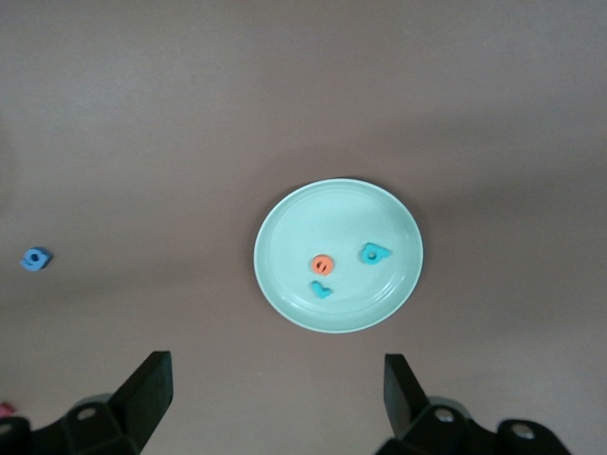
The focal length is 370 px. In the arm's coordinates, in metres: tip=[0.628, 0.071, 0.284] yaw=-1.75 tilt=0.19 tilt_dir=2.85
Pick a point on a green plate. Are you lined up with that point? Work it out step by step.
Green plate: at (284, 242)
Going straight down, the gripper lands at: (298, 208)
Gap right in the picture: about -0.019 m
Gap up in the picture: about -0.043 m
Picture right, in the arm's axes = (cos(yaw), sin(yaw)) = (cos(-1.75), sin(-1.75)) = (-0.178, -0.984)
Picture up, in the arm's axes = (-sin(yaw), cos(yaw)) = (0.984, -0.178)
Move = gap right * picture right + gap up * picture up = -0.019 * (-0.178, -0.984) + (-0.043) * (0.984, -0.178) = (-0.039, 0.026) m
New position = tip + move = (0.628, 0.071) + (-0.039, 0.026) = (0.589, 0.097) m
Length of the move = sqrt((-0.039)^2 + 0.026^2) = 0.047 m
Lined up (within 0.02 m)? 0.047 >= 0.02, so no
